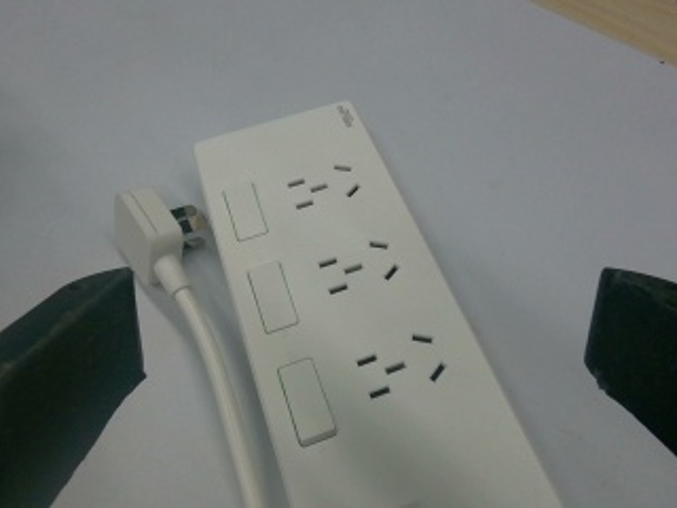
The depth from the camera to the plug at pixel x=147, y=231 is nineteen centimetres.
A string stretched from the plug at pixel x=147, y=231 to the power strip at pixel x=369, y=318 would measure ten centimetres.
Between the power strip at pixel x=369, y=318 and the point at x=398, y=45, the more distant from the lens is the point at x=398, y=45.
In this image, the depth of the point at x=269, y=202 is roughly twenty-one centimetres.
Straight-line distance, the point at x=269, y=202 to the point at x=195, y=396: nine centimetres.
